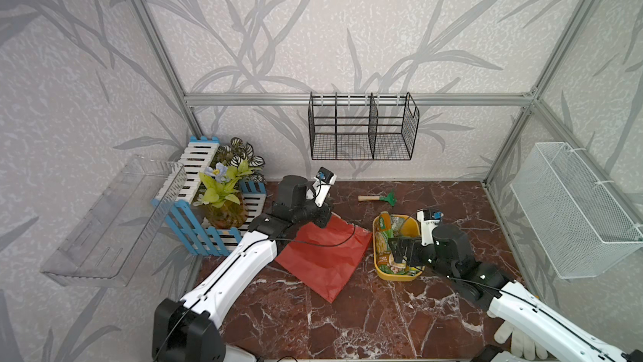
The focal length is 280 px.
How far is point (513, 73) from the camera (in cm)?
92.0
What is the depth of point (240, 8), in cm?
77.8
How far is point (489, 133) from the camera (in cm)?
110.6
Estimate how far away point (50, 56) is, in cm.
54.7
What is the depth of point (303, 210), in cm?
66.5
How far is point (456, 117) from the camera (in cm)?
105.3
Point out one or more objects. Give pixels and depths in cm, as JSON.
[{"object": "clear acrylic shelf", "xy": [103, 250], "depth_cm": 65.2}, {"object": "white wire basket", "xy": [588, 235], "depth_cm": 63.0}, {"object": "black wire basket", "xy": [342, 126], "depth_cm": 106.2}]
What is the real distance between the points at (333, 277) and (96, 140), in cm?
71.1
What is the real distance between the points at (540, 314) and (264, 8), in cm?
96.4
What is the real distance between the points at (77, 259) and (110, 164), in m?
0.231
